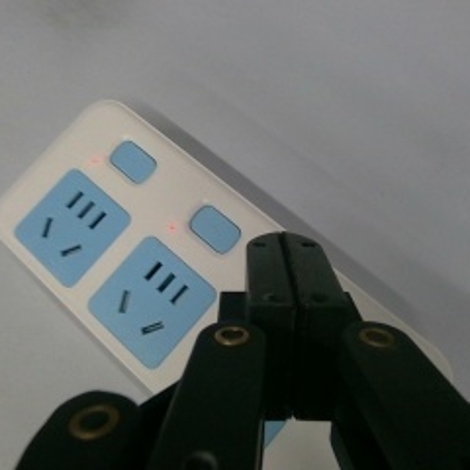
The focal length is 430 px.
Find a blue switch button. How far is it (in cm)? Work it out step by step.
Location: (214, 230)
Opposite edges: (197, 211), (232, 246)
Apparent span = √((232 - 197)² + (246 - 211)²) = 49 px
Physical span ≈ 1.8 cm
Distance from the camera = focal length · physical span / apparent span = 430 · 1.8 / 49 = 15.8 cm
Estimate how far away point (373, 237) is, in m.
0.171
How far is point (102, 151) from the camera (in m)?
0.162
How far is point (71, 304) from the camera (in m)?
0.149
